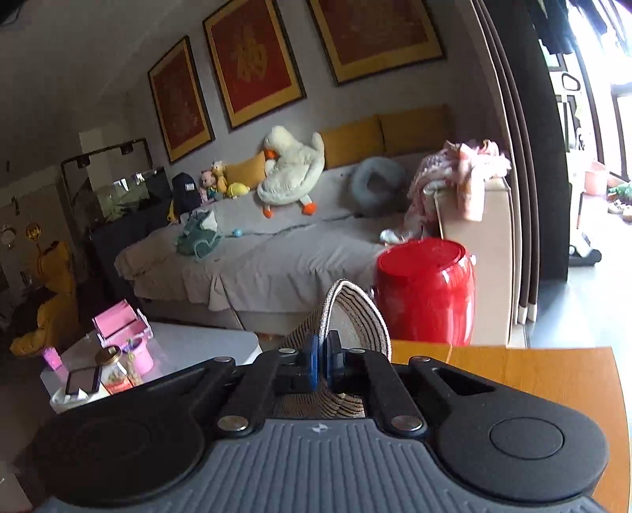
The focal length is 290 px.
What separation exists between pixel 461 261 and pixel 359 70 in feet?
4.690

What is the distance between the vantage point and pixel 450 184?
797 millimetres

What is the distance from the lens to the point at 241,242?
178.6 cm

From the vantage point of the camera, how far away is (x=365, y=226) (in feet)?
4.439

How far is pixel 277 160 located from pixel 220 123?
65.5cm

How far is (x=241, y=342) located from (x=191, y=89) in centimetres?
231.6

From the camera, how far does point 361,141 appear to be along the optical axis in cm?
158.2

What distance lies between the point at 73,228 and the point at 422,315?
9.704 ft

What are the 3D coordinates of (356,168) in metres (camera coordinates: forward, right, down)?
(1.450, 0.186, -0.512)

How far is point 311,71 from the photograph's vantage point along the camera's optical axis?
1.579m

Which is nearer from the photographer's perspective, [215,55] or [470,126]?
[470,126]

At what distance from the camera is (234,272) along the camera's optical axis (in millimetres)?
1409

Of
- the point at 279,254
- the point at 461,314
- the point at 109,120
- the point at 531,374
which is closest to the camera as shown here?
the point at 531,374

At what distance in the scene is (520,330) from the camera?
3.345ft

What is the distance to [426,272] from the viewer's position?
2.003 ft

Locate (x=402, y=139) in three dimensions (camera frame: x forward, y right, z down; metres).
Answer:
(1.479, 0.459, -0.708)

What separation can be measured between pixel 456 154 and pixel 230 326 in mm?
1387

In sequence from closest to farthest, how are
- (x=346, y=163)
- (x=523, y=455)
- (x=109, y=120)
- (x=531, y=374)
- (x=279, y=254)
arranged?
(x=523, y=455) → (x=531, y=374) → (x=279, y=254) → (x=346, y=163) → (x=109, y=120)

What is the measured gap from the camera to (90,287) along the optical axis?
2158mm

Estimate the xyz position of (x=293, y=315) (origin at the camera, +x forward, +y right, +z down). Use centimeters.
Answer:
(129.6, -11.6, 21.1)

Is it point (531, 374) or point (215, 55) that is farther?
point (215, 55)

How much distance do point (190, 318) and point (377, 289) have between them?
146.1 cm

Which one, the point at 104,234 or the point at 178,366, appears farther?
the point at 104,234
